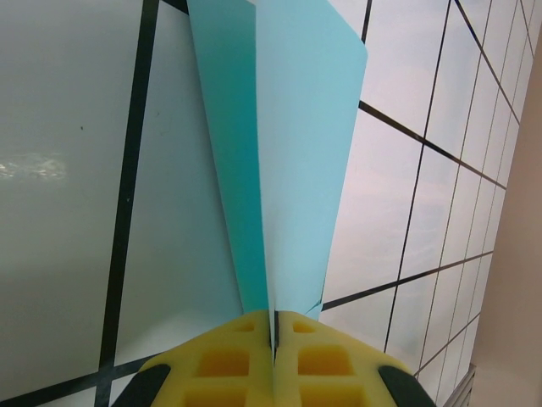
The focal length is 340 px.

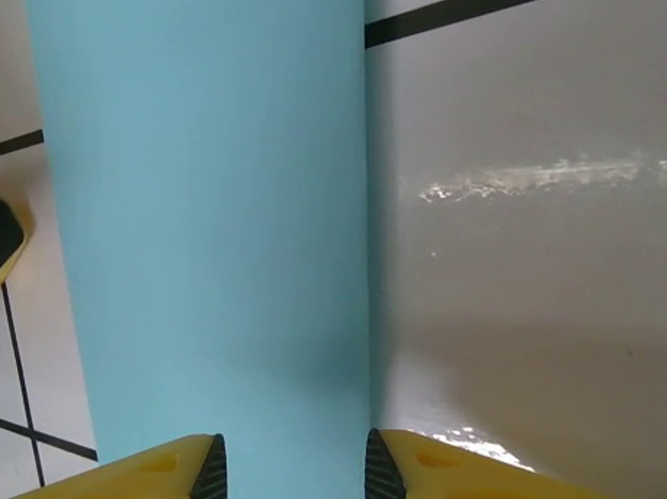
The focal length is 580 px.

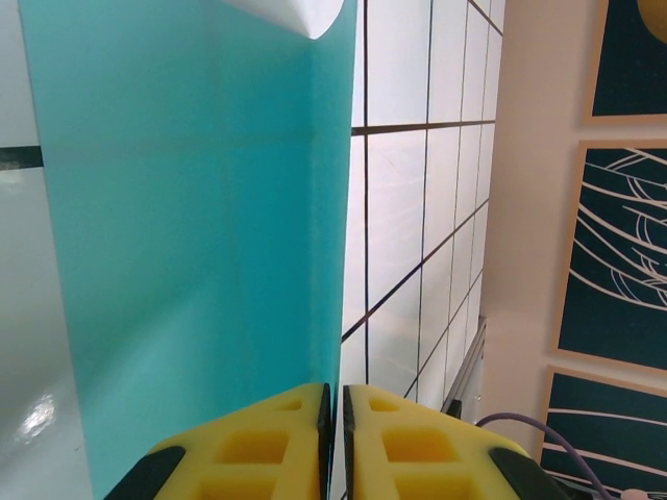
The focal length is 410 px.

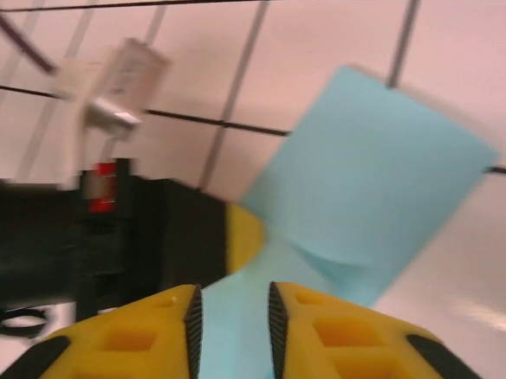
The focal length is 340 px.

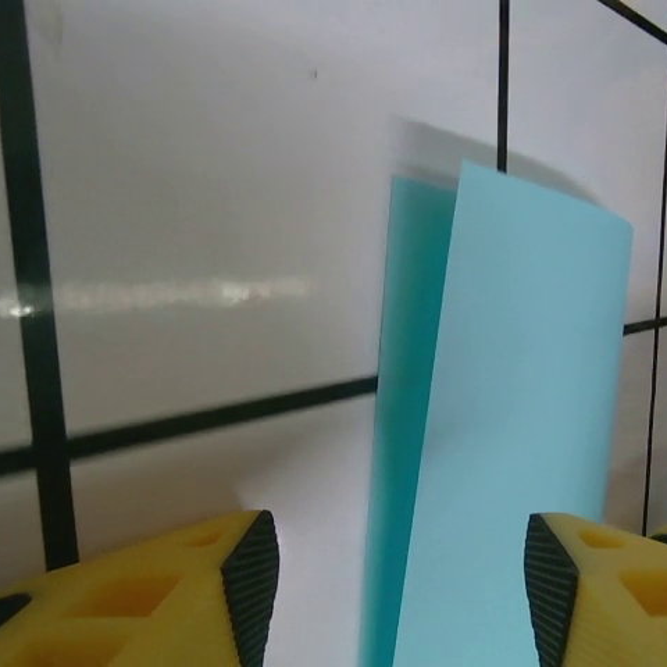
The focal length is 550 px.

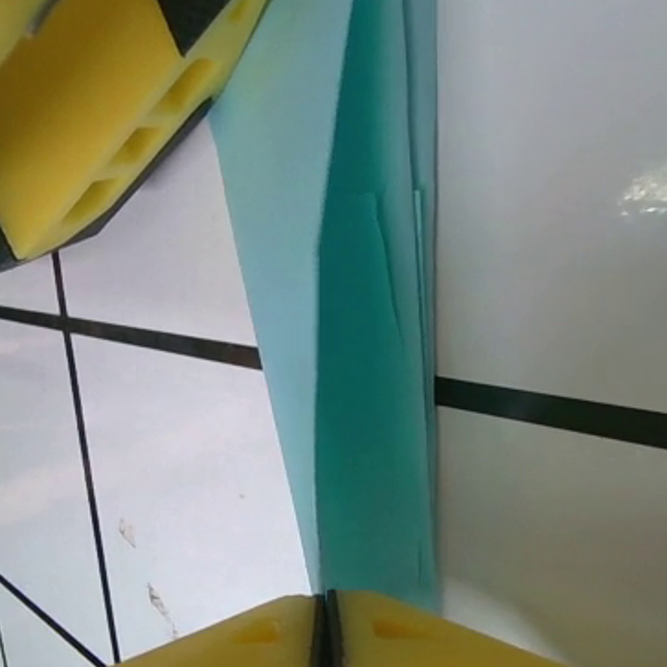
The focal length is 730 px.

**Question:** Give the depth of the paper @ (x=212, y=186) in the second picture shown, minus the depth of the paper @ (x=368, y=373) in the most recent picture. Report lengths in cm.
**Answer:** 2.7 cm.

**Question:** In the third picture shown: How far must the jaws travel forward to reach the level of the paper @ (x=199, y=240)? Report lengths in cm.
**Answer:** 3.8 cm.

